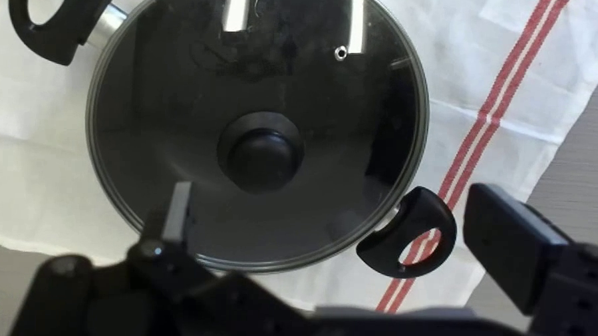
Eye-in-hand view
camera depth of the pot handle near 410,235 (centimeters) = 40.2
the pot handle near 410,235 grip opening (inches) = 3.1
